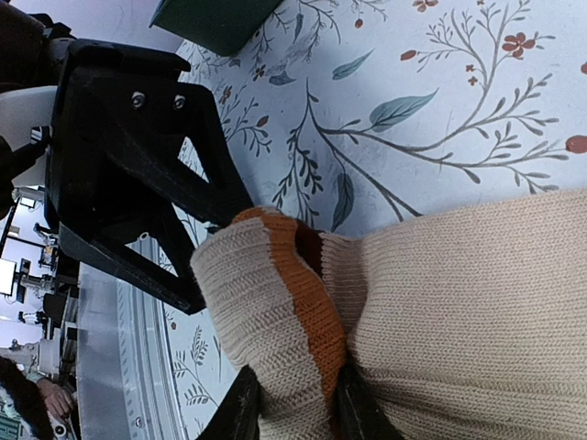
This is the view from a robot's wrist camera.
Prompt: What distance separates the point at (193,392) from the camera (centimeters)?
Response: 17.1 cm

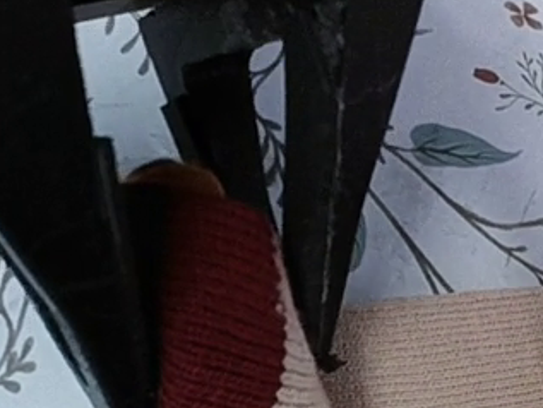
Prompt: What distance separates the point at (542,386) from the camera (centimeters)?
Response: 11.4 cm

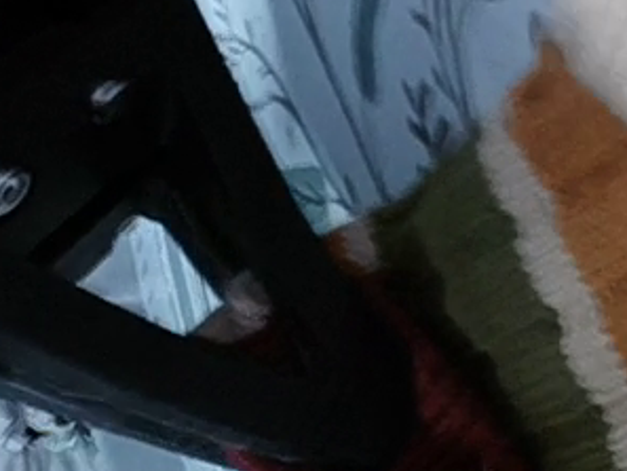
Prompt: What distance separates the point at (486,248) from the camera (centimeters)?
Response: 9.0 cm

